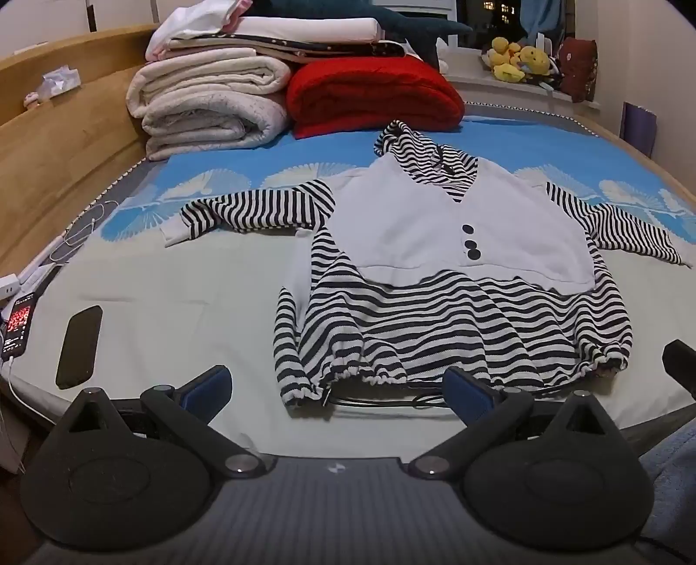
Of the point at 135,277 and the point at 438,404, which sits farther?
the point at 135,277

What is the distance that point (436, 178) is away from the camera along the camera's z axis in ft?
2.13

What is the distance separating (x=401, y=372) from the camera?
319mm

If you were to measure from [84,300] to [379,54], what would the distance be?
110.5cm

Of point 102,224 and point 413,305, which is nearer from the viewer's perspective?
point 413,305

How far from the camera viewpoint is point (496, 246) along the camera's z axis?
0.47 meters

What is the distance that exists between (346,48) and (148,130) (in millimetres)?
767

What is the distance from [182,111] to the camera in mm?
905

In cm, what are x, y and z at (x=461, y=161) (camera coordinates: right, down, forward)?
(28.9, -30.2, 68.6)

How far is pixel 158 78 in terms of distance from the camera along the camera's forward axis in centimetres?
85.6

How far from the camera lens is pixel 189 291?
46.7cm

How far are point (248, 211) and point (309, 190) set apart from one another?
0.456ft

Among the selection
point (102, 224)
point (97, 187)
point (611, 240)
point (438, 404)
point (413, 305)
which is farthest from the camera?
point (97, 187)

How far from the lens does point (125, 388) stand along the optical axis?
338 millimetres

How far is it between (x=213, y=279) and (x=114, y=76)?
41.10 inches

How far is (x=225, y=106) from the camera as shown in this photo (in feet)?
2.87

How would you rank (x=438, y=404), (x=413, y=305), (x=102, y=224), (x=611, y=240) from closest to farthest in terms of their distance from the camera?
(x=438, y=404) → (x=413, y=305) → (x=611, y=240) → (x=102, y=224)

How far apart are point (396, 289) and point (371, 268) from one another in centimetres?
4.3

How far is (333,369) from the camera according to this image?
0.30 meters

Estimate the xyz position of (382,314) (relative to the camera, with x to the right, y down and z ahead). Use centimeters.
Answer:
(5.2, 3.1, 39.3)

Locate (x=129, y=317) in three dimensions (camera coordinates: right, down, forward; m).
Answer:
(-0.332, 0.045, 0.433)

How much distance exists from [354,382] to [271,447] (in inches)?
4.34

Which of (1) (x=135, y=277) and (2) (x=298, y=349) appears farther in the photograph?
(1) (x=135, y=277)
